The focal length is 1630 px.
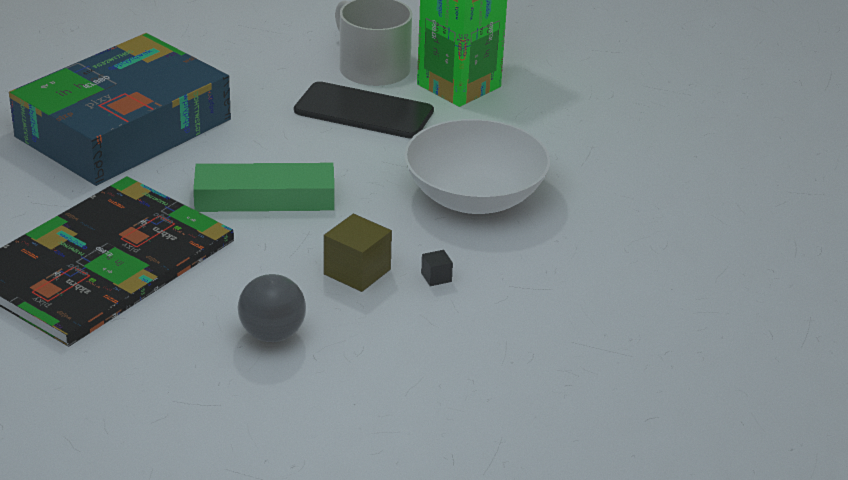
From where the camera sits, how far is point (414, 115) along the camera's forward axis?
1952mm

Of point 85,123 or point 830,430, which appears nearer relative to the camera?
point 830,430

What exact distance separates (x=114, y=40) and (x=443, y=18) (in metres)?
0.45

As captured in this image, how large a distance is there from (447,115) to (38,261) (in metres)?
0.55

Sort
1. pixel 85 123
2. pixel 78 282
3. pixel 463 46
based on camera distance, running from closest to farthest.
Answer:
pixel 78 282 < pixel 85 123 < pixel 463 46

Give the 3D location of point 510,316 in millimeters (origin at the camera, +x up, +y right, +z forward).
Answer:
(-77, 88, 1651)

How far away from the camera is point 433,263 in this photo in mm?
1679

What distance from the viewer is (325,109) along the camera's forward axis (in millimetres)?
1957

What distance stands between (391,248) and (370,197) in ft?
0.46

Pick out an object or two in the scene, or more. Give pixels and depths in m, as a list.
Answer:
- block [264,187]: 1.775 m

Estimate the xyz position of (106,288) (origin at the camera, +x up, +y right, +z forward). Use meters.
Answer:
(-0.049, -0.320, 1.641)

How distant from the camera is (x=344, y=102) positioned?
197.2cm

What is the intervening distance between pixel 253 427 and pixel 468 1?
644 mm

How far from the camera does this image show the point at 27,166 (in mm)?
1847

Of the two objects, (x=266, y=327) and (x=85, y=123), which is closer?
(x=266, y=327)

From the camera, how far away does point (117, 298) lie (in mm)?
1628

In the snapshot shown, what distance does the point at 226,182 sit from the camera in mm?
1781

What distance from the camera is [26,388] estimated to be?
1.53m
